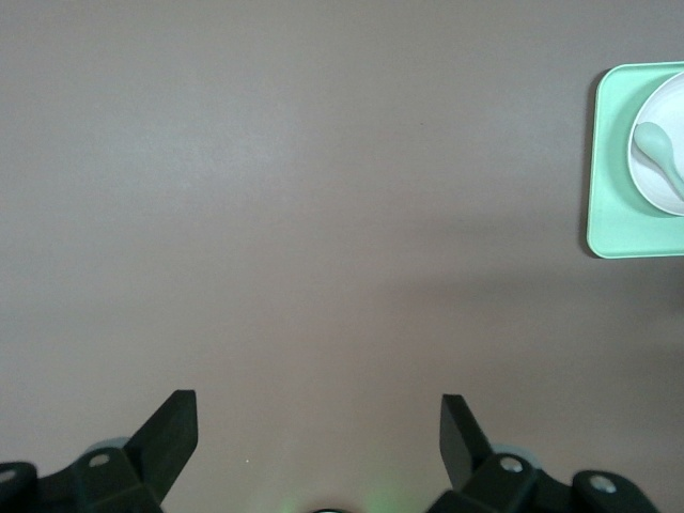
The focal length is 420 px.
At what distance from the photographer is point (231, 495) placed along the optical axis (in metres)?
0.689

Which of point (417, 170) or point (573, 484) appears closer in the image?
point (573, 484)

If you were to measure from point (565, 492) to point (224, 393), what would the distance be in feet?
2.052

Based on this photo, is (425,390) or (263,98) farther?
(425,390)

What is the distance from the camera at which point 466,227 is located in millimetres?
605

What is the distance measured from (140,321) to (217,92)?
36.0 cm

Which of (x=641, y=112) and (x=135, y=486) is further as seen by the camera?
(x=641, y=112)

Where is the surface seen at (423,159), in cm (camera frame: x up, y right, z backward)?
(14.4, 11.1, -58.9)

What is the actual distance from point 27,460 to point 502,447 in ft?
2.562

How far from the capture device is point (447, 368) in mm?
644

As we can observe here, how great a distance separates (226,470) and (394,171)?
0.552 m

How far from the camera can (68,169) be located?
23.39 inches

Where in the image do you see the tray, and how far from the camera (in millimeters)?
(615, 224), 597 millimeters

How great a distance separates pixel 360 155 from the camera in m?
0.588

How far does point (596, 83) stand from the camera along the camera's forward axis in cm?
56.8

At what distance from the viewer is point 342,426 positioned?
66.3 centimetres

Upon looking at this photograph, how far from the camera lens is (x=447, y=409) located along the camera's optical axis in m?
0.140

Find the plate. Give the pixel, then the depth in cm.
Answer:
(652, 192), 58.8 cm

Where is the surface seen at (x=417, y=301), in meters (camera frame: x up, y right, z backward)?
(-0.061, 0.108, -0.625)
